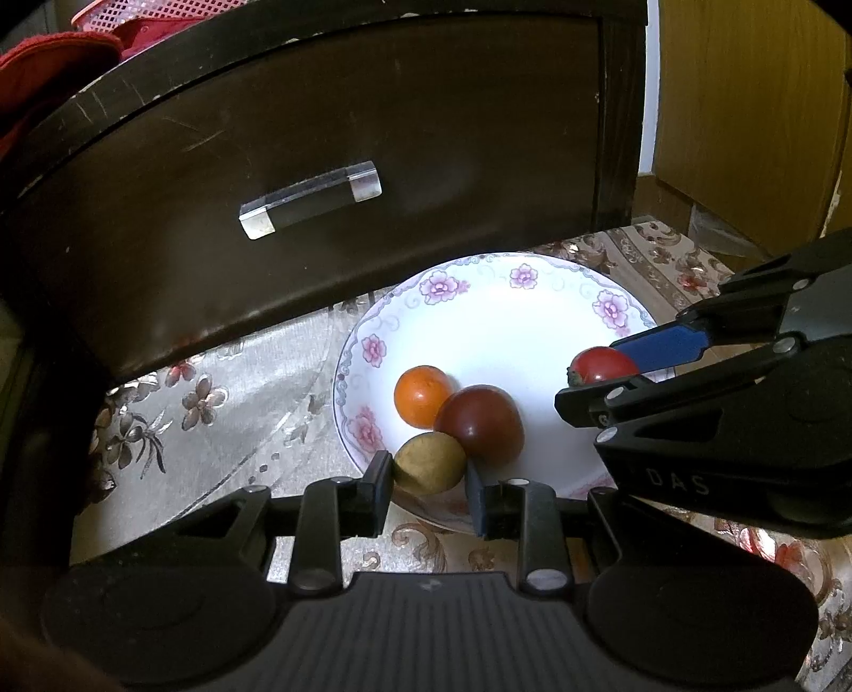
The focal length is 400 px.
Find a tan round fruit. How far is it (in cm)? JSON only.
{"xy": [429, 462], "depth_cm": 13.8}
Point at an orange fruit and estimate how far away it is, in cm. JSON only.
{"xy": [423, 396], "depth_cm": 19.1}
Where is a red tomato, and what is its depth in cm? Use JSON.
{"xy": [602, 364], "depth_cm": 15.4}
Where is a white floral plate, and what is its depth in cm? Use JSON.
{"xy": [538, 325], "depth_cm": 23.8}
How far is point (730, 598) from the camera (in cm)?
4.4
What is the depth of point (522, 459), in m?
0.19
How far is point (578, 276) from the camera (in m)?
0.23
